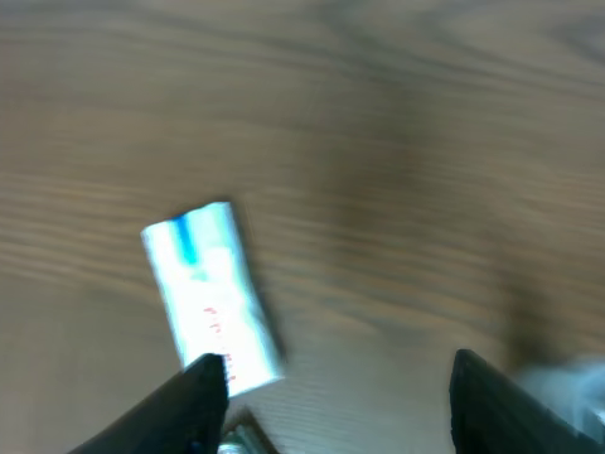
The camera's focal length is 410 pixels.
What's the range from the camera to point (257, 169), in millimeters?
about 311mm
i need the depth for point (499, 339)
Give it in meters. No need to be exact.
about 0.26m
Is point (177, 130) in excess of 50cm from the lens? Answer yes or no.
no
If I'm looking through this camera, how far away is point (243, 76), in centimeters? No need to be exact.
about 33cm
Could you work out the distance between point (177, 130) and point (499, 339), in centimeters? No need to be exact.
about 28cm
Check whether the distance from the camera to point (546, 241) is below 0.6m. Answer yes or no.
yes
